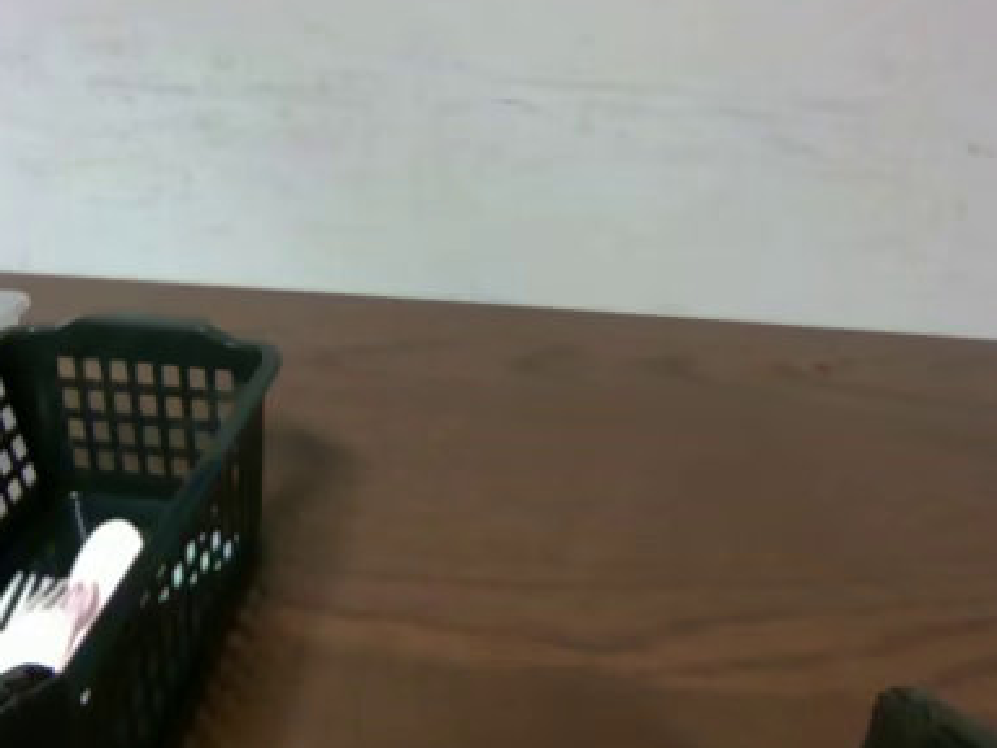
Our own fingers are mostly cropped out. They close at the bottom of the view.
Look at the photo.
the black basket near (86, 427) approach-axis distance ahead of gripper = 27.3 centimetres
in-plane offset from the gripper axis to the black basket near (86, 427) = 17.1 centimetres to the left, 8.3 centimetres down
